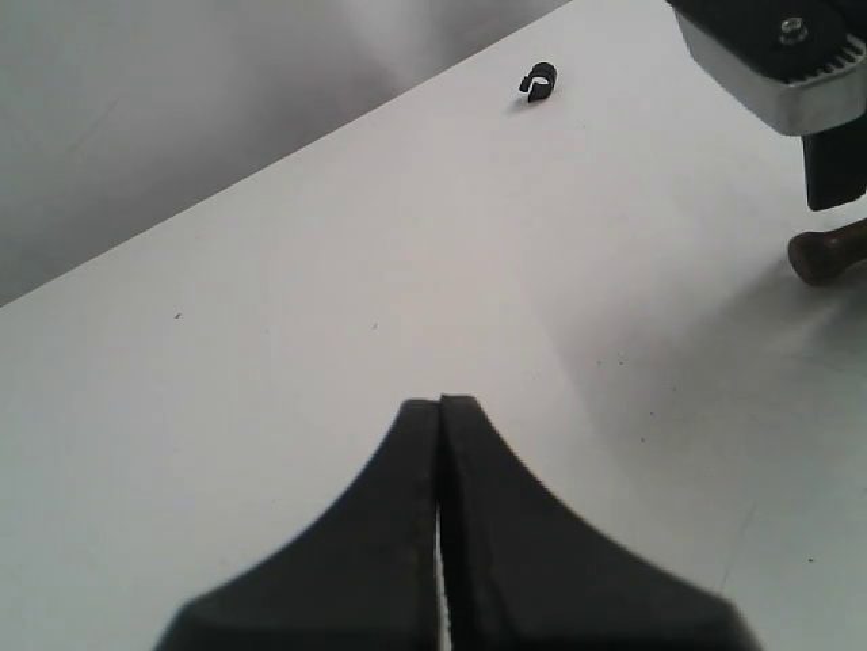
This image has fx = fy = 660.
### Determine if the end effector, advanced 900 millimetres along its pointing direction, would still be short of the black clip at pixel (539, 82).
No.

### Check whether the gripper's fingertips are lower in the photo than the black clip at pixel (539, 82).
Yes.

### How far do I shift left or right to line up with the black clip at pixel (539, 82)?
The side-to-side move that centers the gripper on the black clip at pixel (539, 82) is 82 millimetres right.

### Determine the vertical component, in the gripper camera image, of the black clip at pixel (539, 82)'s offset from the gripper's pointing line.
The TCP, moving up or down in the tool frame to center on the black clip at pixel (539, 82), needs to go 45 millimetres up.

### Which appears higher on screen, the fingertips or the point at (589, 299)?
In the image, the point at (589, 299) appears higher than the fingertips.

